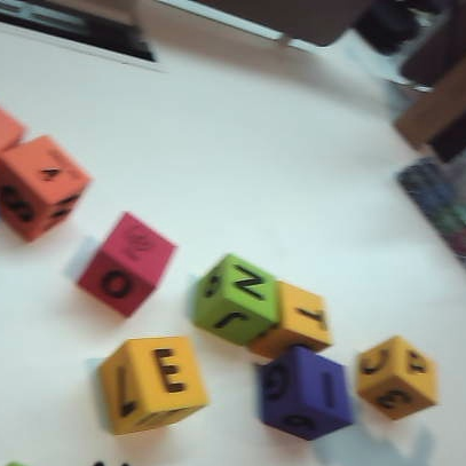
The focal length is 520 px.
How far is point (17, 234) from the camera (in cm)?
40.2
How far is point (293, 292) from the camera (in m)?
0.46
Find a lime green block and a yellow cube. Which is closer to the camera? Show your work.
Lime green block: at (236, 302), depth ≈ 41.3 cm
Yellow cube: at (152, 378), depth ≈ 33.4 cm
Depths: 33.4 < 41.3
Closer: yellow cube
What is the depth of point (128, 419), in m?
0.34
